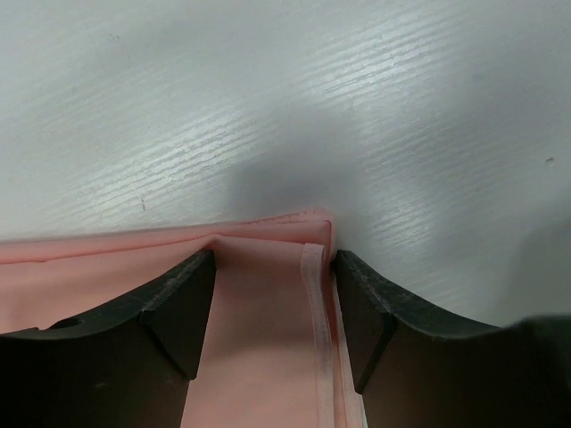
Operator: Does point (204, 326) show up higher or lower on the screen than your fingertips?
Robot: lower
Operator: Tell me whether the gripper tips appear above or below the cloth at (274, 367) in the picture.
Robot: above
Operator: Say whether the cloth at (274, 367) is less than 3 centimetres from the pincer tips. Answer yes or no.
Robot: no
